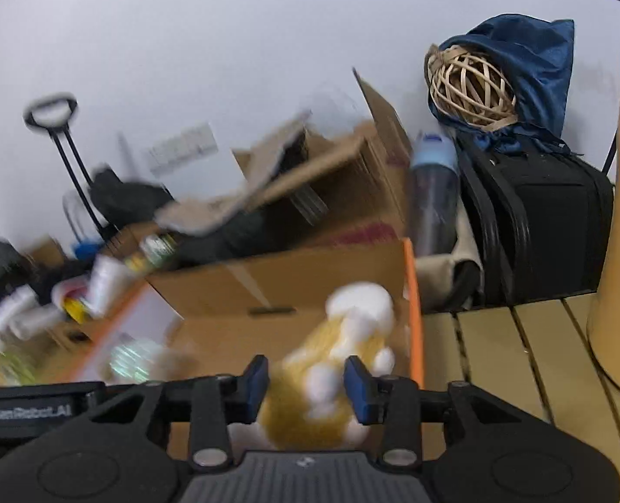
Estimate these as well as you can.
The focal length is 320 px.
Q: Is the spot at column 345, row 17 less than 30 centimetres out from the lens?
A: no
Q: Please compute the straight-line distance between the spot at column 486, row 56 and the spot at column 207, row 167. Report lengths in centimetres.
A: approx. 76.8 centimetres
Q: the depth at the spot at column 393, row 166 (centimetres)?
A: approx. 43.8 centimetres
